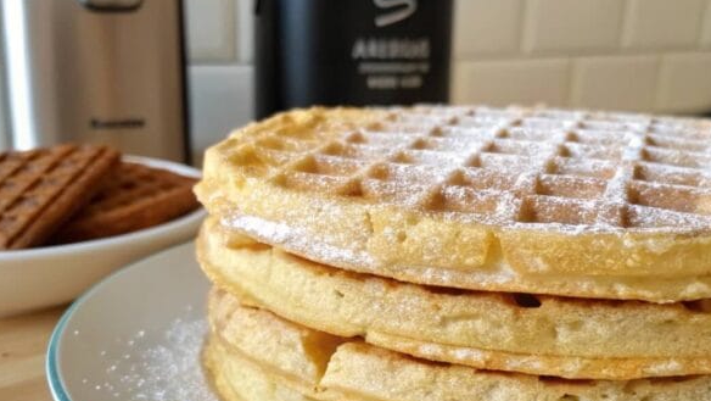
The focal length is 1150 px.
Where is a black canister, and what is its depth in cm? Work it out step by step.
Position in the image: (352, 33)
Opposite edges: (257, 35), (449, 28)
Size in the image = √((449 − 257)² + (35 − 28)²) = 192 px
True size ≈ 9.3 cm
Distance = focal length × true size ÷ size in the image = 1150 × 9.3 ÷ 192 = 55.7 cm
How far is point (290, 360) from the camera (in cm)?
33.9
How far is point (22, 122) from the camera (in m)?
0.514
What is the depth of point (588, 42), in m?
0.822
